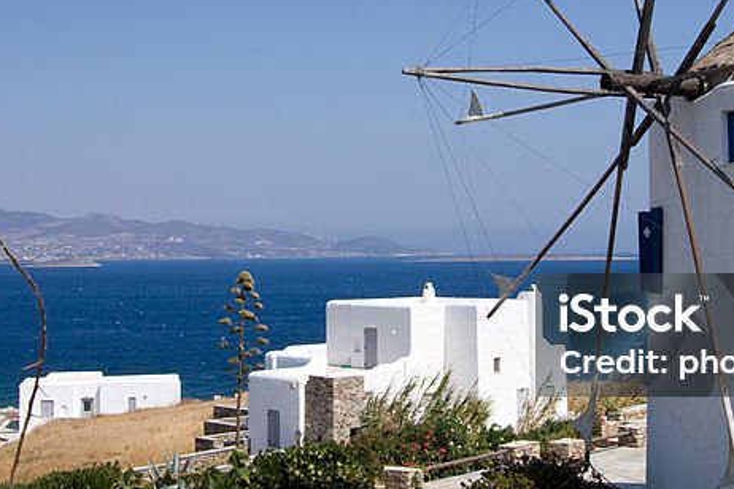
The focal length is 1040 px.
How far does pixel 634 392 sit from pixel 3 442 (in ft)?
82.0

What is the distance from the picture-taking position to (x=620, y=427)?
1003 inches

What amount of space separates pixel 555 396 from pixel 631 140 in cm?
1687

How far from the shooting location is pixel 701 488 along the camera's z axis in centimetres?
1477

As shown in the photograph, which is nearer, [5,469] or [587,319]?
[587,319]

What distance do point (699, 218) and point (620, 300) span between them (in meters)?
2.31

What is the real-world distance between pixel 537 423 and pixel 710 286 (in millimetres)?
13886

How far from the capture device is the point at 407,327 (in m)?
28.7

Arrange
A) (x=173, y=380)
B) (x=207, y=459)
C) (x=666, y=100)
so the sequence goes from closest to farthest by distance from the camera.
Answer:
(x=666, y=100), (x=207, y=459), (x=173, y=380)

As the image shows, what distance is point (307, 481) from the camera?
16.2 metres

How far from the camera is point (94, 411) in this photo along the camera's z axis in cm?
4313

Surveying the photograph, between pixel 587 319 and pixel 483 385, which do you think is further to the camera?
pixel 483 385

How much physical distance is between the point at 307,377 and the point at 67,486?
11.3 metres

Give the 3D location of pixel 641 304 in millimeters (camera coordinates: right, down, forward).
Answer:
(4131, 885, 15802)

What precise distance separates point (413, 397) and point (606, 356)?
10467mm

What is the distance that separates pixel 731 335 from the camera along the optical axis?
46.9 feet

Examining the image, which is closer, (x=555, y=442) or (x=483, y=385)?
(x=555, y=442)

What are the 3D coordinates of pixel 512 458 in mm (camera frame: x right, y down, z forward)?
(2566, 3741, 18746)

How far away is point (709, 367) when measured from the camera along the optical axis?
14524 millimetres

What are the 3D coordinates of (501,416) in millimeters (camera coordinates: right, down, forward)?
(3748, 4769, 29553)

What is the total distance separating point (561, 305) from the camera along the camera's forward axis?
17467 mm

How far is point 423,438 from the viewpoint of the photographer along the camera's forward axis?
22.1 metres

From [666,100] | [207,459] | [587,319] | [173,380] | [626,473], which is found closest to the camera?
[666,100]
